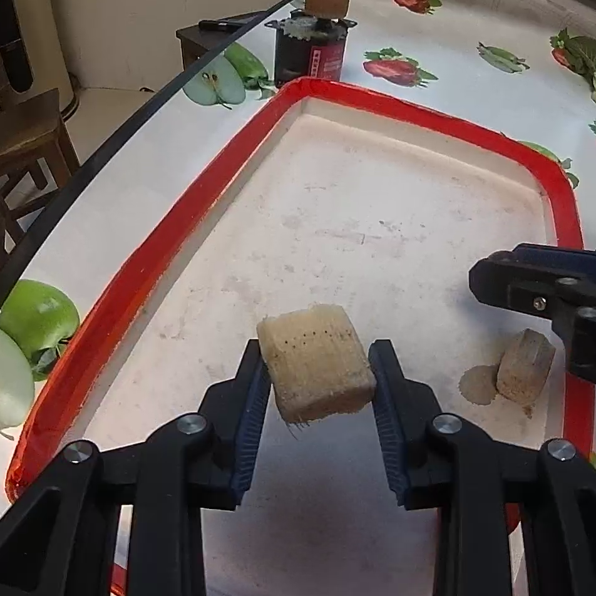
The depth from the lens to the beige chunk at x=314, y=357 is 10.7 cm.
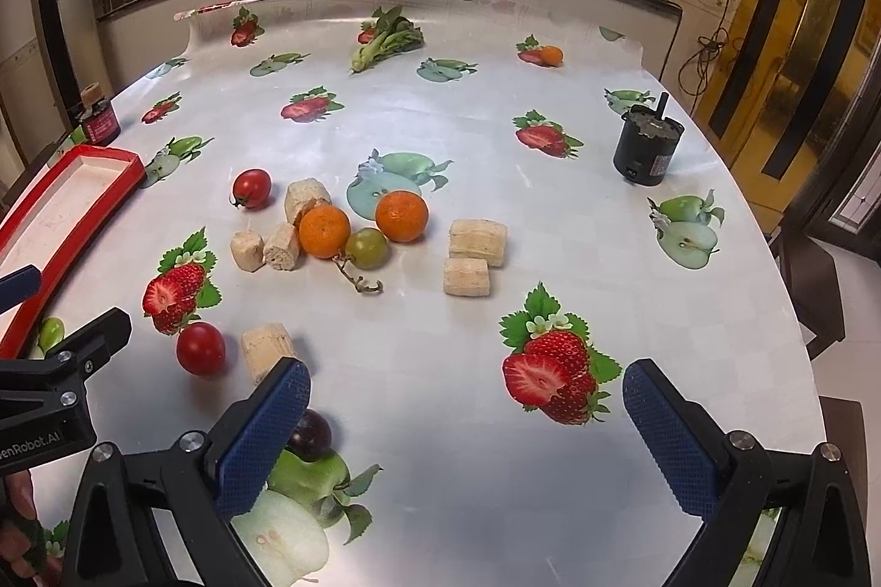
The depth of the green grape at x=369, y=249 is 23.3 cm.
